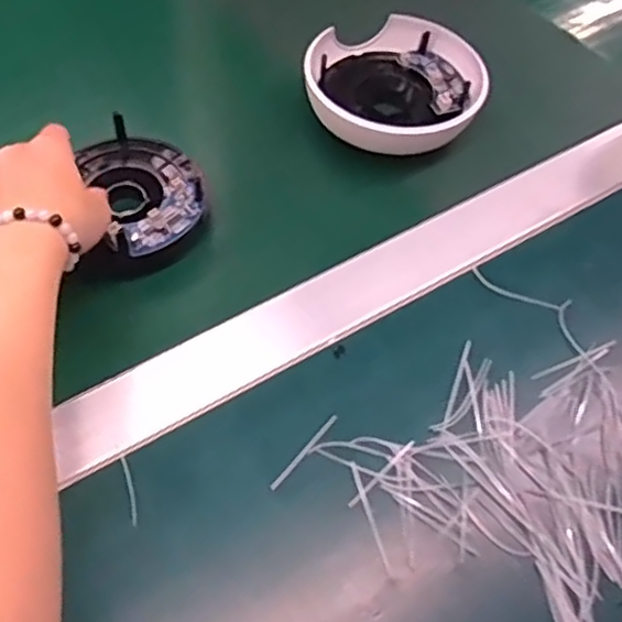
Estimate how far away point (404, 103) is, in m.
0.466
